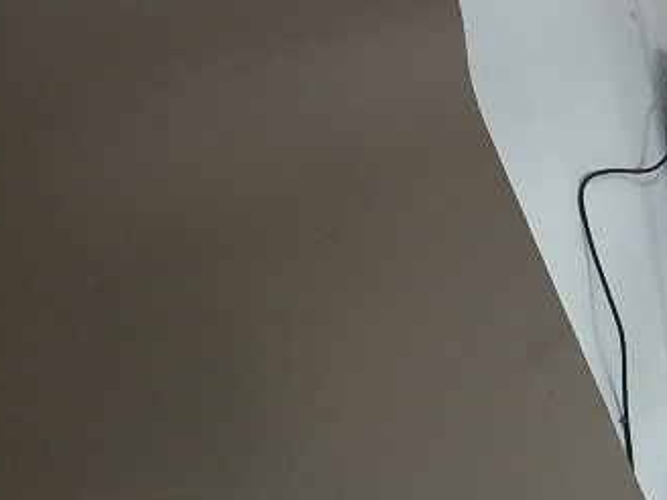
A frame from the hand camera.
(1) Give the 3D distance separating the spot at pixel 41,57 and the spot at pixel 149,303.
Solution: 0.069 m
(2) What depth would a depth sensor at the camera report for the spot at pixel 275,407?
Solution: 0.274 m
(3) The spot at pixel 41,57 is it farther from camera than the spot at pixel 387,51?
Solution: no
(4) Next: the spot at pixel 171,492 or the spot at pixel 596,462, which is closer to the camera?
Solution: the spot at pixel 171,492
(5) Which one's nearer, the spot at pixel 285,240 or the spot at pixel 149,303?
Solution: the spot at pixel 149,303
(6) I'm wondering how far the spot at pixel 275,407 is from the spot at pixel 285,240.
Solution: 0.054 m
